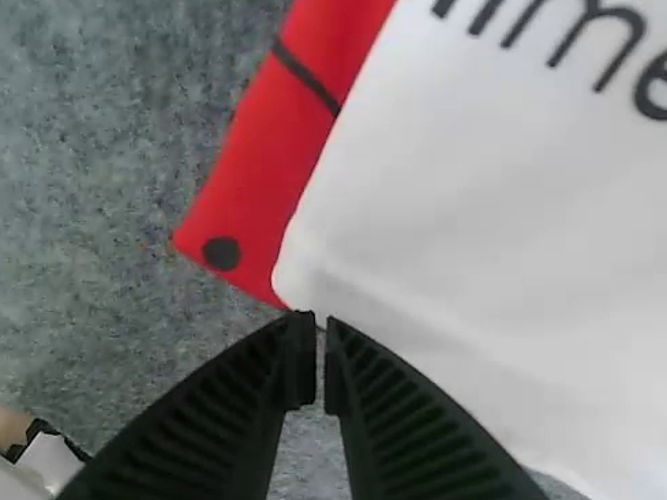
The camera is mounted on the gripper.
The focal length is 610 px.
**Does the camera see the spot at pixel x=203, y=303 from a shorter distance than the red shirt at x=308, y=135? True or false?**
false

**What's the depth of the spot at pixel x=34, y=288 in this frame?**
It's roughly 21.9 cm from the lens.

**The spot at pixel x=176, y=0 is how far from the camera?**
16.0 cm, roughly.

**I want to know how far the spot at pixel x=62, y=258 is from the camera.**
I'd say 21.0 cm.

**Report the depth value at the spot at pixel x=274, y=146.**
Approximately 12.9 cm.

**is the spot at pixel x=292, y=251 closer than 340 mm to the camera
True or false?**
true

